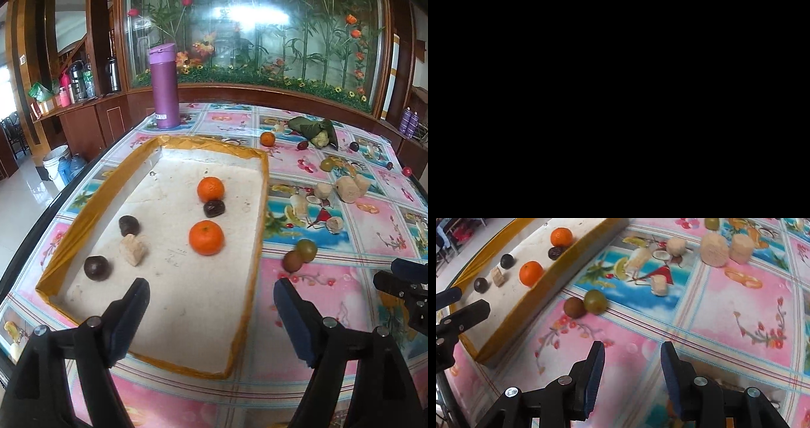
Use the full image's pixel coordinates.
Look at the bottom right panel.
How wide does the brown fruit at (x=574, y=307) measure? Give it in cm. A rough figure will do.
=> 2
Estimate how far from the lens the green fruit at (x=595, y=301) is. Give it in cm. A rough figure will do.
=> 18
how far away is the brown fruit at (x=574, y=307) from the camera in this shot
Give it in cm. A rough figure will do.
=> 18
